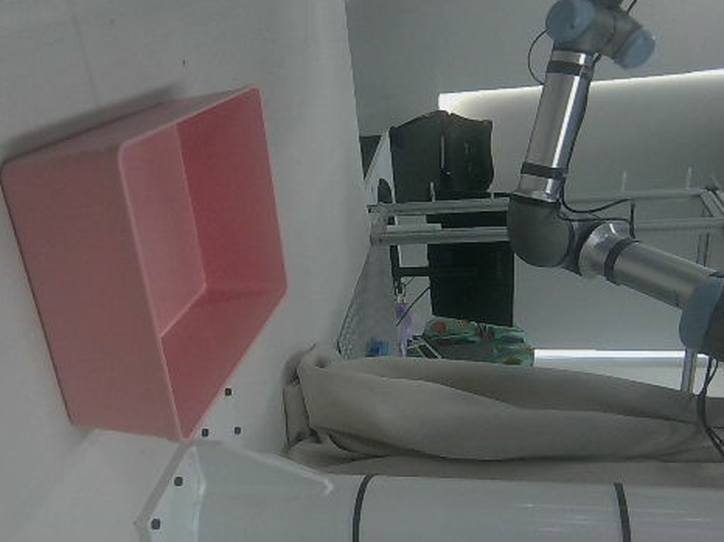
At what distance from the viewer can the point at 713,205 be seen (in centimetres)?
193.3

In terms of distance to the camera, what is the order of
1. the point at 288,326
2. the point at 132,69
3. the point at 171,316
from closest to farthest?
the point at 132,69
the point at 171,316
the point at 288,326

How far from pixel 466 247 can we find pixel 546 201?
1260mm

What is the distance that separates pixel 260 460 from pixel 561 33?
94.3 cm

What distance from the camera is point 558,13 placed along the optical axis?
51.49 inches

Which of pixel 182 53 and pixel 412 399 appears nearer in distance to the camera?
pixel 182 53

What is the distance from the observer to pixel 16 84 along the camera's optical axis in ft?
1.719

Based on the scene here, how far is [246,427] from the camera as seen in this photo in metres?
0.971

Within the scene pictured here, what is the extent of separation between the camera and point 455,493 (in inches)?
29.45

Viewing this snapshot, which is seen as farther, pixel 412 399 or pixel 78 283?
pixel 412 399

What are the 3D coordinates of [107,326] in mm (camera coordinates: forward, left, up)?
(524, 190, -42)

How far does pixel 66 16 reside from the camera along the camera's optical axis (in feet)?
1.931

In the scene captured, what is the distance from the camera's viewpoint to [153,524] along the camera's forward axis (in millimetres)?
682

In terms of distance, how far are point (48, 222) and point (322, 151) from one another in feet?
3.207

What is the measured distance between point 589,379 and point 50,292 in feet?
2.929

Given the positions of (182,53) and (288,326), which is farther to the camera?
(288,326)

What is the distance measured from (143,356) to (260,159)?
319 millimetres

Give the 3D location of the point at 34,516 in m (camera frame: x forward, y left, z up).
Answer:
(0.523, 0.247, -0.186)

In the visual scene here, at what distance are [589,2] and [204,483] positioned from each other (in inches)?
41.44

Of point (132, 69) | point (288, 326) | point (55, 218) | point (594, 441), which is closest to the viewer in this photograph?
point (55, 218)

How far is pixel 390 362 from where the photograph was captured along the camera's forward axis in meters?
1.199

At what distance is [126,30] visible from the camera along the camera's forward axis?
68.8 centimetres

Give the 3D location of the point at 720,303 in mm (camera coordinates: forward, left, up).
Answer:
(1059, -512, -48)
